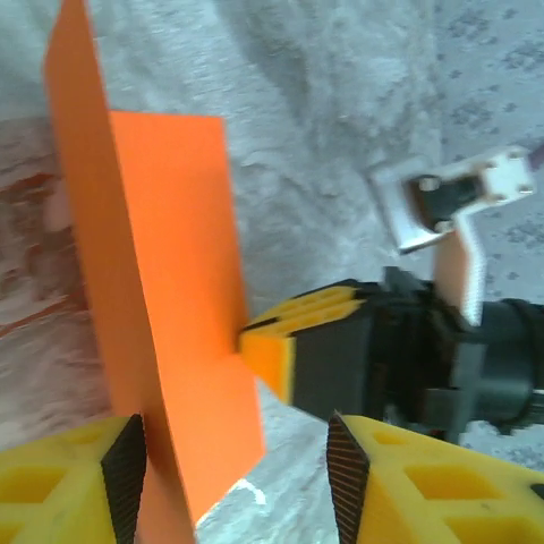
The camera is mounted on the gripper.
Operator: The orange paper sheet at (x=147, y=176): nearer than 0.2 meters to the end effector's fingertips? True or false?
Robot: true
